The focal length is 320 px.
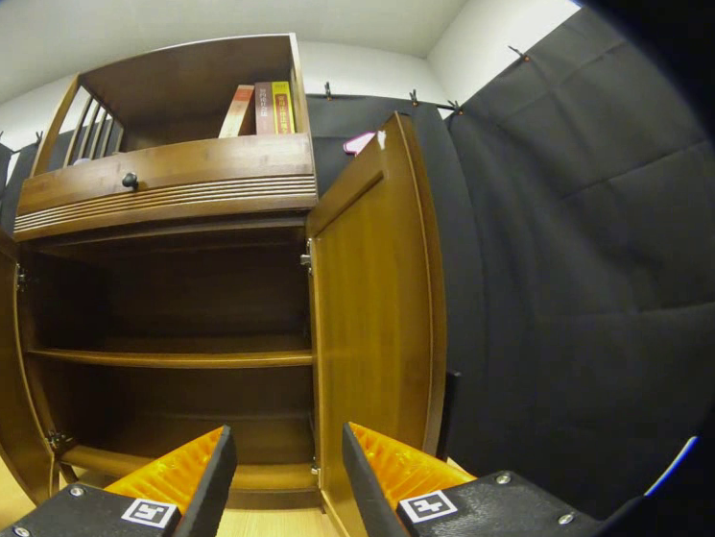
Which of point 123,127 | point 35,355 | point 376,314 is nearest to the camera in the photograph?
point 376,314

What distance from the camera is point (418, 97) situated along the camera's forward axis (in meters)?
1.255

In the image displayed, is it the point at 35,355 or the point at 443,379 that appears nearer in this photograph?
the point at 443,379

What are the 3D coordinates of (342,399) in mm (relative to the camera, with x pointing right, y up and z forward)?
(-11, -172, 331)

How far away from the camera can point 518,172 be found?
948 mm

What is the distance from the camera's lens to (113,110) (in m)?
0.629

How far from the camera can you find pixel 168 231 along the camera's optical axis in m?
0.397

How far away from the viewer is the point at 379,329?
0.766 ft

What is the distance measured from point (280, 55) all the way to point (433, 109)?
33.69 inches

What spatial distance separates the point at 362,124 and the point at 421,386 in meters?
1.213

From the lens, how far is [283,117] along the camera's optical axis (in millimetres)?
625

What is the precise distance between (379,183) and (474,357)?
3.281 ft

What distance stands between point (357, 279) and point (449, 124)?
53.36 inches

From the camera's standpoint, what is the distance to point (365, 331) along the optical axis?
0.263m

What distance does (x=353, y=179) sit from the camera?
263 mm

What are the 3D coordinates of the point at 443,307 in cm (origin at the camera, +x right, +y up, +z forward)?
(5.0, -2.4, 17.0)

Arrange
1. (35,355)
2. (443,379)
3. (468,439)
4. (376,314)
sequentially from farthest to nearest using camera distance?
1. (468,439)
2. (35,355)
3. (376,314)
4. (443,379)

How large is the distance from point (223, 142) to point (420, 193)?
0.405m

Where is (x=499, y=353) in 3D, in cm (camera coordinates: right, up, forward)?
(52.8, -32.6, 98.3)

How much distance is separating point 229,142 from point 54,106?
5.601 feet

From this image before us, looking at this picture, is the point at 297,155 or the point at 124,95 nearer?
the point at 297,155

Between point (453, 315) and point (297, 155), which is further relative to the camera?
point (453, 315)

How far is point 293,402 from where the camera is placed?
79.6 cm
